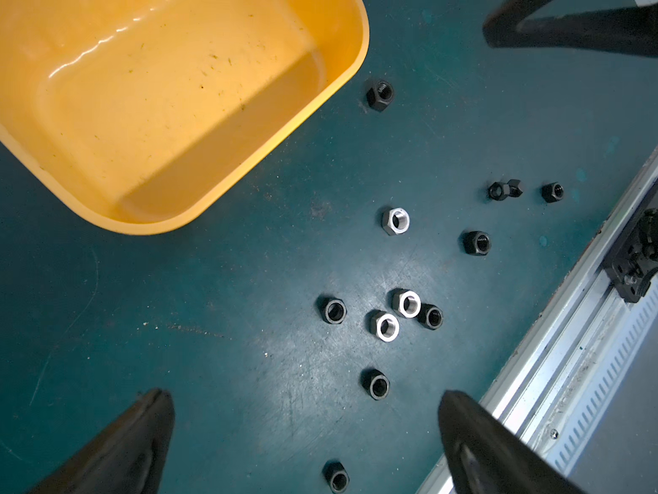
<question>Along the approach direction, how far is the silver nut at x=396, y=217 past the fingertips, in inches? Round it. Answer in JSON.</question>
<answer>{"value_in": 8}</answer>
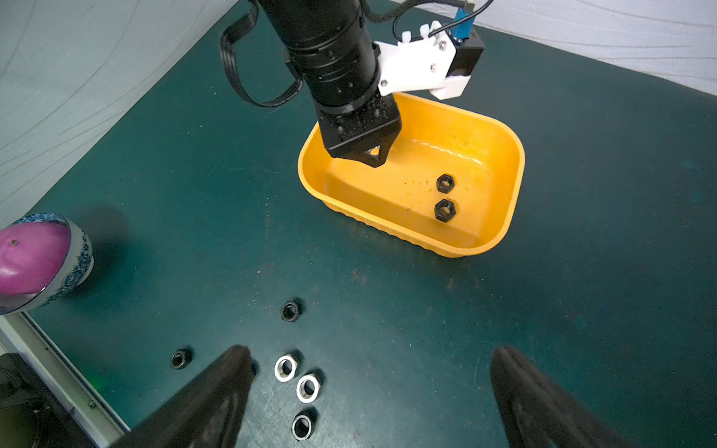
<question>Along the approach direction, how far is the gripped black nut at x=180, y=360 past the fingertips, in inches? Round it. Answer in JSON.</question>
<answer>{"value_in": 5}</answer>
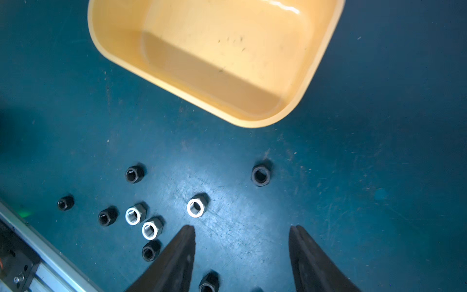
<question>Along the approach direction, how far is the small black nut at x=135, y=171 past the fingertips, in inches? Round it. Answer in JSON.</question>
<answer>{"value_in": 5}</answer>
